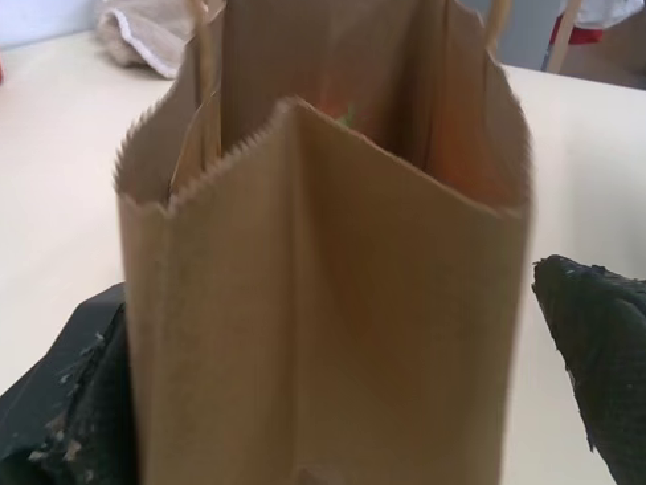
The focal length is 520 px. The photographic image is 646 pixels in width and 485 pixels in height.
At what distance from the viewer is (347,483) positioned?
10.2 cm

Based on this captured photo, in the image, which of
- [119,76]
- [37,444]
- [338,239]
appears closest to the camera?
[37,444]

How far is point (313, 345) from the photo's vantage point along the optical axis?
9.2 centimetres

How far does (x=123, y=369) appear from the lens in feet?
0.22

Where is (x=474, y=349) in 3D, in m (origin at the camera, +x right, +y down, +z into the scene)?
(0.021, 0.015, 0.071)

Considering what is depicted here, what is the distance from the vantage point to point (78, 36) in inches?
23.48

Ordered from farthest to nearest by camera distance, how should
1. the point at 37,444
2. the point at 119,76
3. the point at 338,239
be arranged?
the point at 119,76 → the point at 338,239 → the point at 37,444

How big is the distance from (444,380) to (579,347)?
0.03 metres

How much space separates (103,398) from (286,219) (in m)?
0.04

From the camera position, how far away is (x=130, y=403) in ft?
0.22

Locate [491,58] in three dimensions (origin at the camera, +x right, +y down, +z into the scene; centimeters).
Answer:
(3.1, -3.4, 9.4)

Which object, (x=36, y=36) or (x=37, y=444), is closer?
(x=37, y=444)

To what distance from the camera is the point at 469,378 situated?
0.07 meters

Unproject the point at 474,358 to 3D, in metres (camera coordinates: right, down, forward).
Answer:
(0.021, 0.016, 0.071)

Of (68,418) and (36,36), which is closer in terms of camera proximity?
(68,418)

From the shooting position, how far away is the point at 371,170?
0.07m

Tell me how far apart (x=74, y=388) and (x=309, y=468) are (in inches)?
2.34

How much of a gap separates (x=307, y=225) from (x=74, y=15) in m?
0.64

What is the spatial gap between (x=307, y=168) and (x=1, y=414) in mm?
50

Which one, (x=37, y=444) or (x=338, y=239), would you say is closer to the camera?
(x=37, y=444)

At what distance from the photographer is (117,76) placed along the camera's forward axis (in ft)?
1.66

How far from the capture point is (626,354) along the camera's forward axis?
0.07 meters
